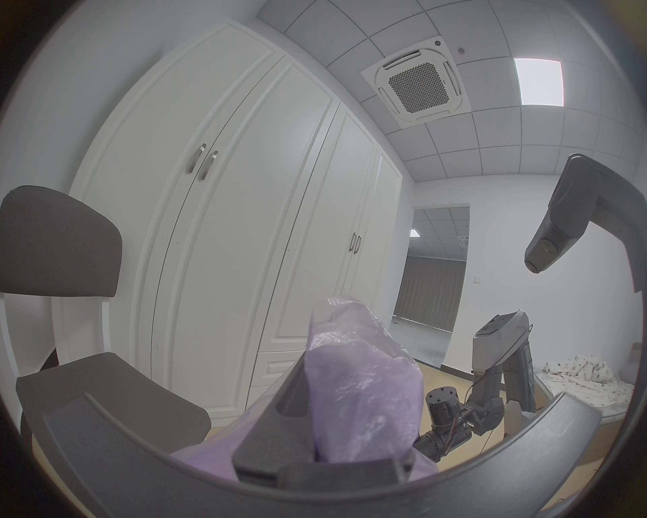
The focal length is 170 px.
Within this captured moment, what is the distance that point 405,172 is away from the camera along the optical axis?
2.55 meters

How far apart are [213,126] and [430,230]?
5.18 m

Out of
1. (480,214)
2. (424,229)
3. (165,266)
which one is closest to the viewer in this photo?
(165,266)

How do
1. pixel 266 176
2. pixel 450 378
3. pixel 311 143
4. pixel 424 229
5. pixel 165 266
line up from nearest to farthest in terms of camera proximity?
pixel 165 266 → pixel 266 176 → pixel 311 143 → pixel 450 378 → pixel 424 229

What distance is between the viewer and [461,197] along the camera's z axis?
7.167 feet

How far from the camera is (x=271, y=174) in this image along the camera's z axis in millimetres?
606

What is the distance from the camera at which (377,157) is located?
103.8cm

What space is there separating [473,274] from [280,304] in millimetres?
2512

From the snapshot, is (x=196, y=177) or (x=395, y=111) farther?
(x=395, y=111)

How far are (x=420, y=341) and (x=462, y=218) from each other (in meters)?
2.94

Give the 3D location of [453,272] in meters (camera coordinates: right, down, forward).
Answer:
(3.699, 0.372, 4.238)

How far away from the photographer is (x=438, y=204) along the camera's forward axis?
2478 mm

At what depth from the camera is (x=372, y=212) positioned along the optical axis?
3.436ft

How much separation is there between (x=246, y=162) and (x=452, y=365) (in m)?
2.92

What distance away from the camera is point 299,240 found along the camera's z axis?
72.5cm

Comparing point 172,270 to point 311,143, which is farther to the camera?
point 311,143

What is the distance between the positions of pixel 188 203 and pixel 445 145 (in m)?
2.92

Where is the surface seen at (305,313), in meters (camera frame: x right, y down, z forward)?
(-0.081, 0.249, 0.786)

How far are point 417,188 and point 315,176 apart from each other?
287.2cm

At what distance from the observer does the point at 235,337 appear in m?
0.58

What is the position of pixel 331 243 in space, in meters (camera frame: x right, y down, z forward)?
(0.039, -0.078, 0.843)

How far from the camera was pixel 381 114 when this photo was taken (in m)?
1.78

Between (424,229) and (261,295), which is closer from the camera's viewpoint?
(261,295)
